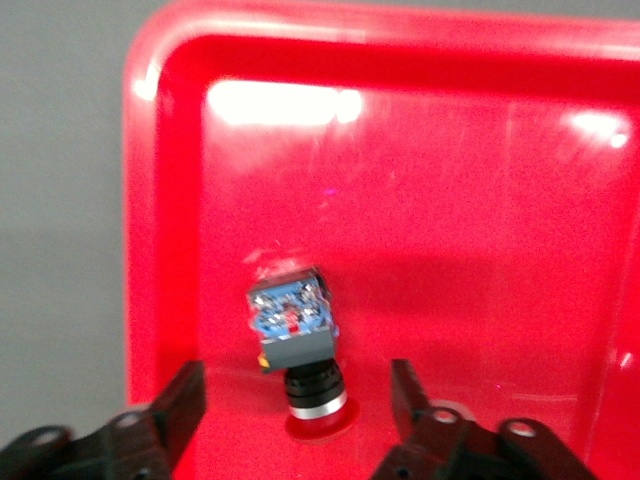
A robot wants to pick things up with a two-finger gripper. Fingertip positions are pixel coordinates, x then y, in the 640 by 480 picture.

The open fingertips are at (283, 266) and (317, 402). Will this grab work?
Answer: No

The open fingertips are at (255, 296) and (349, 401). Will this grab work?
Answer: No

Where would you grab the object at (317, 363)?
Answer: [[250, 362], [359, 335]]

